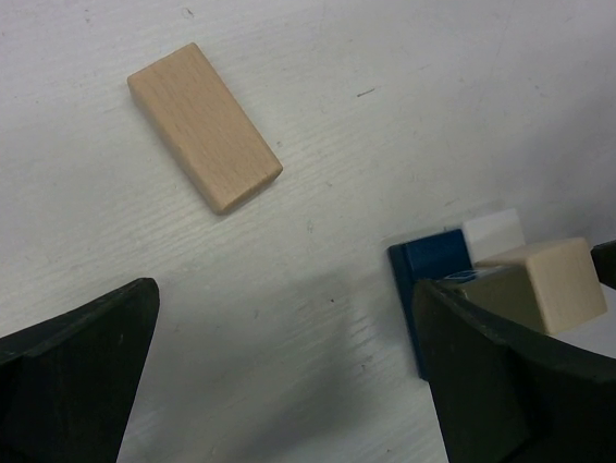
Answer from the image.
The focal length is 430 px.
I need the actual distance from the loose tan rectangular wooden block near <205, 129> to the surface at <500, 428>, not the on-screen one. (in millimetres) around 130 mm
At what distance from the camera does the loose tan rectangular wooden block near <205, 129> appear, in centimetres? around 15.6 cm
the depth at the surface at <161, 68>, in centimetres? around 15.5 cm
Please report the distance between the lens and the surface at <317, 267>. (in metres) around 0.183 m
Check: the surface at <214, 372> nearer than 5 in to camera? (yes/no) no
